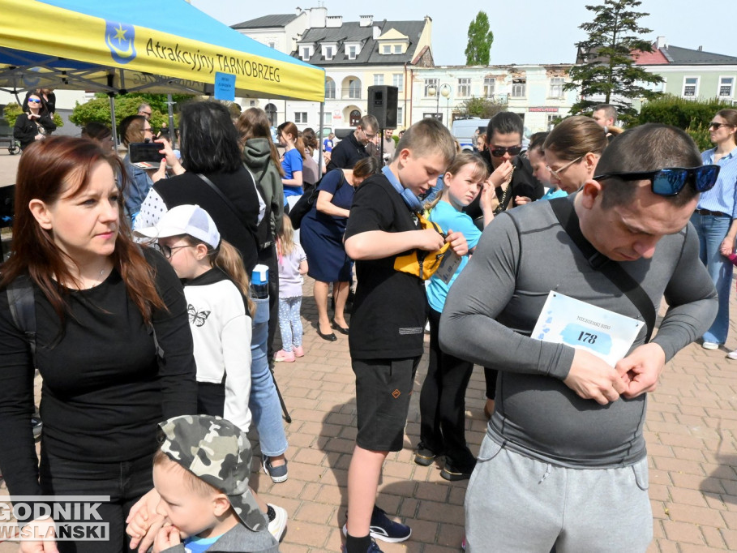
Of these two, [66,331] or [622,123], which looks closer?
[66,331]

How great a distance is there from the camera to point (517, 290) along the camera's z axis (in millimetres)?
1600

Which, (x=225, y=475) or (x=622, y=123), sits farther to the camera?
(x=622, y=123)

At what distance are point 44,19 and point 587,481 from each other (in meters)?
4.20

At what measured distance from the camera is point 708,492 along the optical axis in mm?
3467

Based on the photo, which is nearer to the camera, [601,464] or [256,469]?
[601,464]

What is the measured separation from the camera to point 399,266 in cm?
246

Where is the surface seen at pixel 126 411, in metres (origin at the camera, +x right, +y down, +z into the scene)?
(-0.75, 0.42, 1.78)

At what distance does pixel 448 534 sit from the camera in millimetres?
3012

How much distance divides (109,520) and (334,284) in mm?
4480

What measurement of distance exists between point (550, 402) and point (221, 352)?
152 centimetres

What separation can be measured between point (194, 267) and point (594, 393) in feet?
5.68

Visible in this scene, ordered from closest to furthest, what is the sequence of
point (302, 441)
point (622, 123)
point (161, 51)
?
point (302, 441), point (161, 51), point (622, 123)

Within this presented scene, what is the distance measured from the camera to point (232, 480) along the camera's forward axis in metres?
1.51

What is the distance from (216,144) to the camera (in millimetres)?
3100

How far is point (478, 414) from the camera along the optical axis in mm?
4395

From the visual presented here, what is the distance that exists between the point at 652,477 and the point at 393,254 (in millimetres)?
2421

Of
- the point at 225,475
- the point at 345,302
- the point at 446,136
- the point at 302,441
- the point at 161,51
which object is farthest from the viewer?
the point at 345,302

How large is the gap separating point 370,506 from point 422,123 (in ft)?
5.51

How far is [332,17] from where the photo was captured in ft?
224

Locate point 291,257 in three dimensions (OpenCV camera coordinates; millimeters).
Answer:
(-734, -182, 5477)

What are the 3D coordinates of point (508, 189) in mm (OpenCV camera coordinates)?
(1037, -646, 4297)

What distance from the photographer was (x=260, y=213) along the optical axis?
353cm
